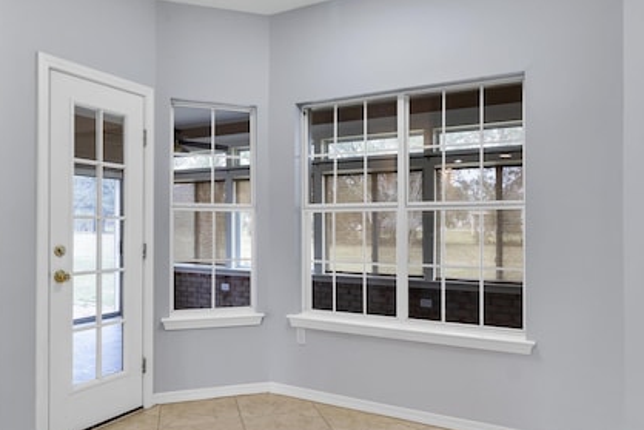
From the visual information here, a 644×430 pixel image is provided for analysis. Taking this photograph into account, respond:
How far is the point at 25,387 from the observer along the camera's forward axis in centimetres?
262

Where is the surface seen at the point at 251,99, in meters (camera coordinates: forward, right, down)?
(3.64, -0.51, -0.85)

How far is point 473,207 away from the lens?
2999 millimetres

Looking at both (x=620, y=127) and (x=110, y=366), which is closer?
(x=620, y=127)

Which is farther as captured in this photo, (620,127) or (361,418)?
(361,418)

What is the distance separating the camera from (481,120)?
9.99ft

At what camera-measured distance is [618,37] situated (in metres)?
2.56

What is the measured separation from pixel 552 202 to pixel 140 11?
292 cm

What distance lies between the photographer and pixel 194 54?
356cm

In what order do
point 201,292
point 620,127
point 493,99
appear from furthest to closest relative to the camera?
point 201,292, point 493,99, point 620,127

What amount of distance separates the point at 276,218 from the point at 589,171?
6.75 ft

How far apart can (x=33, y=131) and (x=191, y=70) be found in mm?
1207

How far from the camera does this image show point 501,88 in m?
3.01

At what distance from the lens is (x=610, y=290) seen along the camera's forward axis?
253 centimetres

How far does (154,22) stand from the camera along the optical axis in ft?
11.4

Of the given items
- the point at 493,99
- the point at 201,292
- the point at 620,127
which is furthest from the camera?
the point at 201,292

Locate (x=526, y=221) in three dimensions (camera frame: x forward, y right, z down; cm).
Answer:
(279, 120, 4)

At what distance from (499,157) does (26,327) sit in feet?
9.52

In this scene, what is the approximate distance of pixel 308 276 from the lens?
3575mm

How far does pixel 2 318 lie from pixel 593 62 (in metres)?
3.42

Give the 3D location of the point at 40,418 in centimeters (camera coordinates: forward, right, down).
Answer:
(267, -156, 113)

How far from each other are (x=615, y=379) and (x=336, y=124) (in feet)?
7.77

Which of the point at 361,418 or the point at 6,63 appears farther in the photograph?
the point at 361,418
